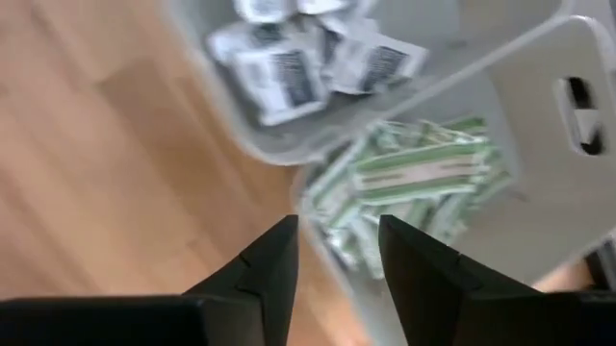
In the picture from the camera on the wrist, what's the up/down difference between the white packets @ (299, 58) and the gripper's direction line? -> Up 0.055 m
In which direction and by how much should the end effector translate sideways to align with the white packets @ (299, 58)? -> Left 0.020 m
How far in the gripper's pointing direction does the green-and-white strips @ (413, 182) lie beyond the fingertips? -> About 0.108 m
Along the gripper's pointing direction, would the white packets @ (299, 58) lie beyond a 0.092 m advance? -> Yes
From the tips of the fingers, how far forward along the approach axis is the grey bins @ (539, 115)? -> About 0.127 m
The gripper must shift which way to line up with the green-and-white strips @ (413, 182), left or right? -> Right
